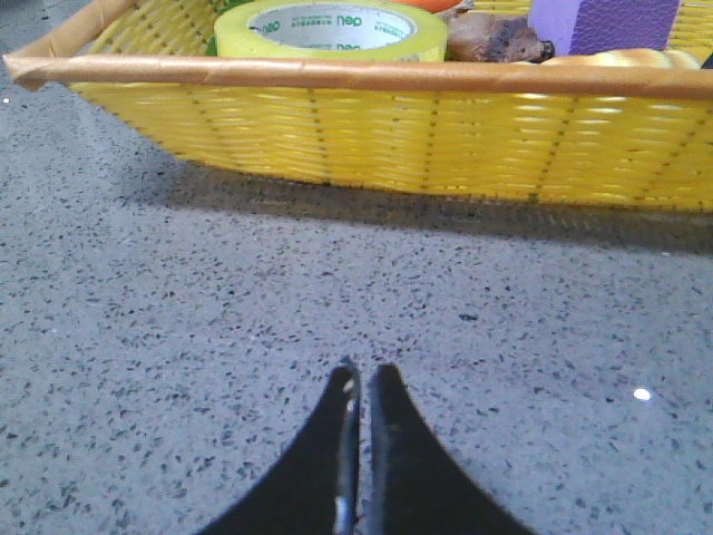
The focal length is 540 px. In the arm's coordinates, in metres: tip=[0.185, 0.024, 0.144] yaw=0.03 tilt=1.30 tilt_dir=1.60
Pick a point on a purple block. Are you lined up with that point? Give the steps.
Purple block: at (602, 22)
Going straight down, the gripper lands at: (367, 500)
Error right in the image ≈ 0.139 m
Error up in the image ≈ 0.244 m
Image right, in the arm's axes = (cos(yaw), sin(yaw)) = (cos(0.03), sin(0.03)) = (1.000, 0.030)
Image up, in the arm's axes = (-sin(yaw), cos(yaw)) = (-0.030, 1.000)
Move = error right × image right + error up × image up = 0.139 × (1.000, 0.030) + 0.244 × (-0.030, 1.000) = (0.132, 0.248) m
Goal = tip + move = (0.185, 0.024) + (0.132, 0.248) = (0.317, 0.272) m
Distance to move = √(0.132² + 0.248²) = 0.281 m
Lined up (within 0.02 m)? 0.281 ≥ 0.02, so no
